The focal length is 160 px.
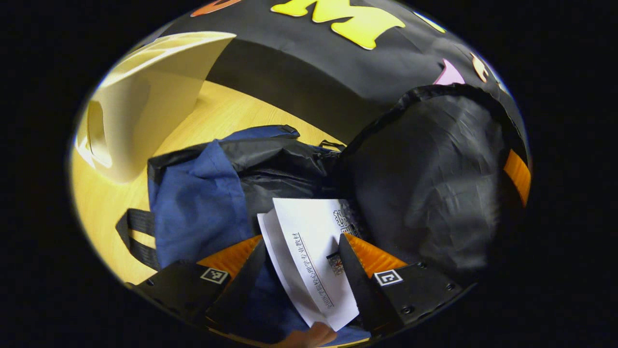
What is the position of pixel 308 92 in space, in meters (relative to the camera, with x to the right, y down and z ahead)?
(0.003, -0.265, 0.365)

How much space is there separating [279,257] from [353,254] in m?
0.062

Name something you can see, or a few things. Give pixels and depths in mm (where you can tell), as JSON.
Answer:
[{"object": "blue schoolbag", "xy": [198, 203], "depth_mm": 109}, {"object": "wooden table", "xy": [227, 111], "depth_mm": 267}, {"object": "white bookshelf", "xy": [145, 106]}, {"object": "white book", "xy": [309, 251], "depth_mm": 112}]

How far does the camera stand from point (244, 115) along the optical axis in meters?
0.296

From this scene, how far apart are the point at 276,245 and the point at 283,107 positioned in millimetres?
418

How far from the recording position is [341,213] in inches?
6.16

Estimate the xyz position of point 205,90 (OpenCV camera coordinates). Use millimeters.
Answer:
(-258, -247, 260)

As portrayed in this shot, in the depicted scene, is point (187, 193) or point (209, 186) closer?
point (187, 193)

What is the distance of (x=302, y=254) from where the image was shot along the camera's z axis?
0.107 meters

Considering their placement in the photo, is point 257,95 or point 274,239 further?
point 257,95

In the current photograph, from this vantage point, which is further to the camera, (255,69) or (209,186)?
(255,69)

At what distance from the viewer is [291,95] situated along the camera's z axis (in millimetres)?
376

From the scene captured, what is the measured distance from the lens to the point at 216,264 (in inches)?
2.66

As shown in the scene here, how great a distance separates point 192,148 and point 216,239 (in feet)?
0.361

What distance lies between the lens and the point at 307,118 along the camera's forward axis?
1.444 feet

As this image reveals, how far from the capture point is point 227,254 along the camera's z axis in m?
0.085

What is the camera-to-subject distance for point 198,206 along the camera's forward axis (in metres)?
0.107

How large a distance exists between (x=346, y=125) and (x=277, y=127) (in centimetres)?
24.7
